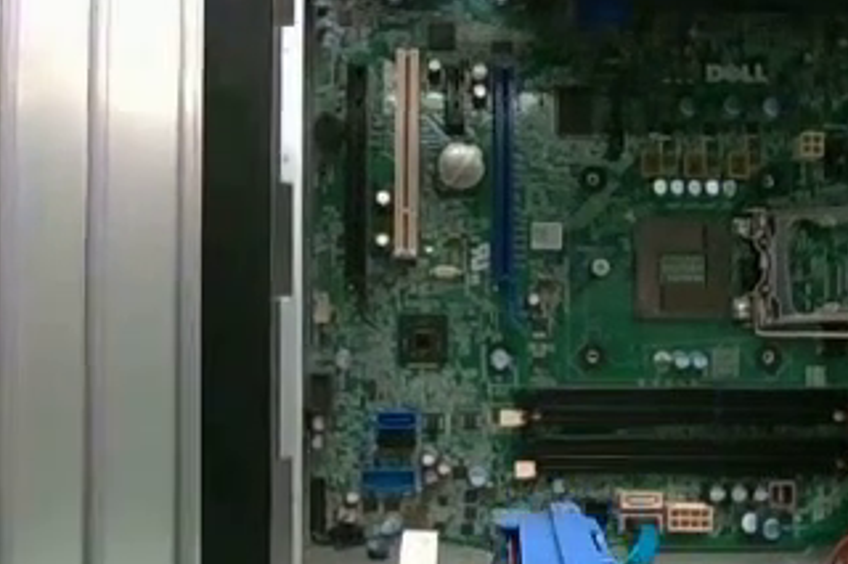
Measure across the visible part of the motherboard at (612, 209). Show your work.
Actual size ≈ 21.6 cm
Endpoints: (612, 25), (612, 538)
Apparent size = 538 − 25 = 513 px
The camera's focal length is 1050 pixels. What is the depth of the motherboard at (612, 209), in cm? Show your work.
Depth = focal length × actual size ÷ apparent size = 1050 × 21.6 ÷ 513 = 44.2 cm
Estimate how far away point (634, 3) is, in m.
0.422
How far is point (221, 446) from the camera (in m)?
0.284
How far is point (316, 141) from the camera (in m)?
0.439
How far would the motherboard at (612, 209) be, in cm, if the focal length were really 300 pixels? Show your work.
Depth = focal length × actual size ÷ apparent size = 300 × 21.6 ÷ 513 = 12.6 cm
